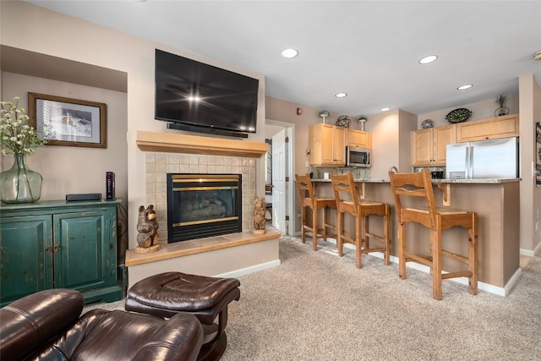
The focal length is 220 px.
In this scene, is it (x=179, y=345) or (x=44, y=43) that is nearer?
(x=179, y=345)

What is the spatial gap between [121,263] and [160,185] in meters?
0.98

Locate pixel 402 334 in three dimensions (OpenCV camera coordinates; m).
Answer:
(0.90, 1.05, 1.51)

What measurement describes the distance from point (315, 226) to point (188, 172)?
201cm

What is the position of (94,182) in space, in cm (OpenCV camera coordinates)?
(-190, 2, 240)

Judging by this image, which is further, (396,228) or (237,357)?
(396,228)

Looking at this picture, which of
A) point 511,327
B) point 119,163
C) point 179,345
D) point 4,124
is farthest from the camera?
point 119,163

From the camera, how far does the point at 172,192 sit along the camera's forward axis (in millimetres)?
2406

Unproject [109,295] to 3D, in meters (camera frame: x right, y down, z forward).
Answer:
(-1.39, 0.99, 1.92)

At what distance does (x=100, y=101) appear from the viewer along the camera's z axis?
243cm

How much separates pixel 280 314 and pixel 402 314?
0.96m

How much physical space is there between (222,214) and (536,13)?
3.51 m

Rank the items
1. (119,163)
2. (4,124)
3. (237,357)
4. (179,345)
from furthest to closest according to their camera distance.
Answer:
(119,163) → (4,124) → (237,357) → (179,345)

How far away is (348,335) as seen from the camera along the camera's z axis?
1513 mm

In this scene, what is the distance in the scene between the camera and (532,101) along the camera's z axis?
9.96 feet

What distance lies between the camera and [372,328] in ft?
5.17

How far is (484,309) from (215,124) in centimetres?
298

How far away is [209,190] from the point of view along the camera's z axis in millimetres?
2660

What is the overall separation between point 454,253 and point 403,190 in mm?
874

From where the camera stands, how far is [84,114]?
2344 mm

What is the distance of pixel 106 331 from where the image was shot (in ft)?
3.23

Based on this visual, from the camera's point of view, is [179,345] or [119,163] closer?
[179,345]

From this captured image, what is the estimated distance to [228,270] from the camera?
2420 mm
